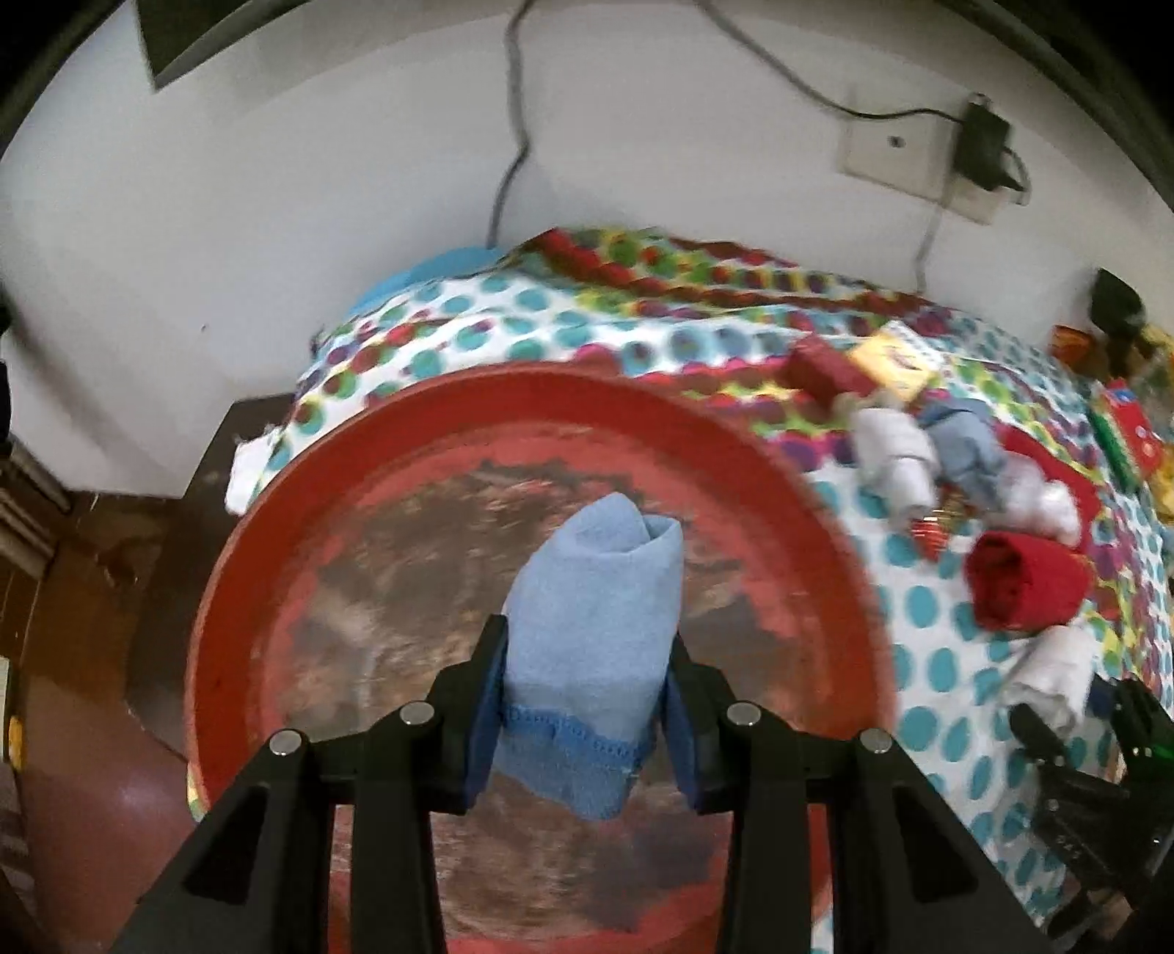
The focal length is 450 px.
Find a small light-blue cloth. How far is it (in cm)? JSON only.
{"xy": [593, 607], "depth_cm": 9.7}
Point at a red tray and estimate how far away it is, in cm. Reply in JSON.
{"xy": [365, 571], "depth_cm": 22.0}
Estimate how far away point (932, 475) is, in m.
0.190
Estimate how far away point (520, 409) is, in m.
0.253
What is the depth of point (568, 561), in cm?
10.1
